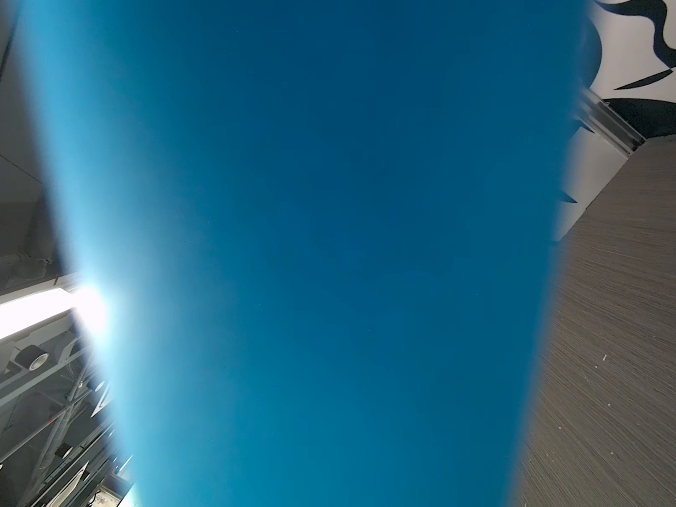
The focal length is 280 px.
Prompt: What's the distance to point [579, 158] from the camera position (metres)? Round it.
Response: Along the camera's viewing axis, point [579, 158] is 0.65m out.

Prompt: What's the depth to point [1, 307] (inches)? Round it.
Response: The camera is separated from point [1, 307] by 21in.

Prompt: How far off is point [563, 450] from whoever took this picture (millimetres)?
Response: The distance between the lens and point [563, 450] is 408mm.

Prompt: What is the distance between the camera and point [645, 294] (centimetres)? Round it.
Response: The camera sees point [645, 294] at a depth of 43cm.

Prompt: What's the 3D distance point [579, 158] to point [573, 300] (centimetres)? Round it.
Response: Measured point to point, point [579, 158] and point [573, 300] are 33cm apart.

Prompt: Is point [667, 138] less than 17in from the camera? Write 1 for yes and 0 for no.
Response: 0

